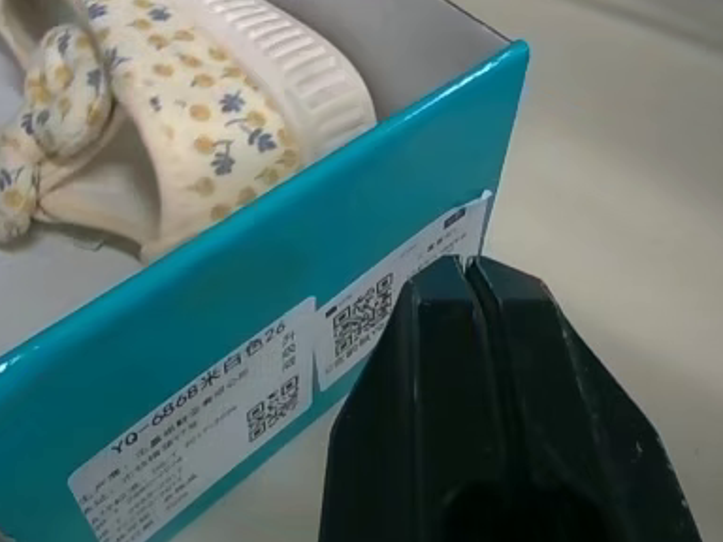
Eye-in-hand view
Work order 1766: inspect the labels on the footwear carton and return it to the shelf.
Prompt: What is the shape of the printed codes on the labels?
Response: The printed codes are square.

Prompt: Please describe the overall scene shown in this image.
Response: An open teal box containing cream footwear with a yellow and blue floral pattern and a fabric bow rests on a pale surface. White labels bearing printed text and QR codes are affixed to the side of the box. A dark gripper extends from the bottom of the view toward the labels.

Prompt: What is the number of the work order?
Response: 1766

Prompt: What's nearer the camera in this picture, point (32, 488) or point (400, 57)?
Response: point (32, 488)

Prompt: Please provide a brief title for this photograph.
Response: Floral Footwear in a Teal Box

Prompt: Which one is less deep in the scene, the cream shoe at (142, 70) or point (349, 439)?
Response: point (349, 439)

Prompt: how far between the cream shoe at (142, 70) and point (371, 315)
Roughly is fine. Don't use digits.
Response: eight centimetres

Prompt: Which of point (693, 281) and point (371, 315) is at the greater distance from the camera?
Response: point (693, 281)

